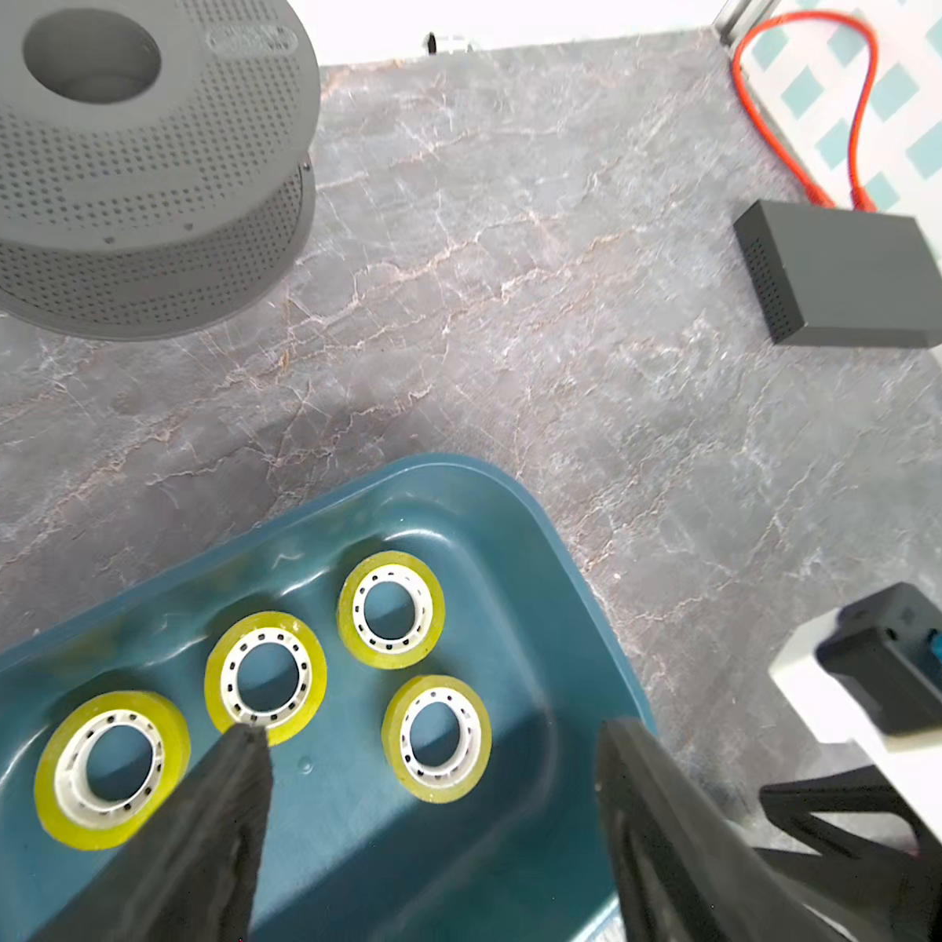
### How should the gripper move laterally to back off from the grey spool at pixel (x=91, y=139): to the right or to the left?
right

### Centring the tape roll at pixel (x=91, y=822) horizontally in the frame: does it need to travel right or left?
right

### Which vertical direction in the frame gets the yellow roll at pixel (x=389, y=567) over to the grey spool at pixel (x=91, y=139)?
up

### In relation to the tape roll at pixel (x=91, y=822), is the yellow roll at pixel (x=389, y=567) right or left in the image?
right

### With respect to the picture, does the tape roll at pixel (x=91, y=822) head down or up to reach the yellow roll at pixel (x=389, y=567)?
up

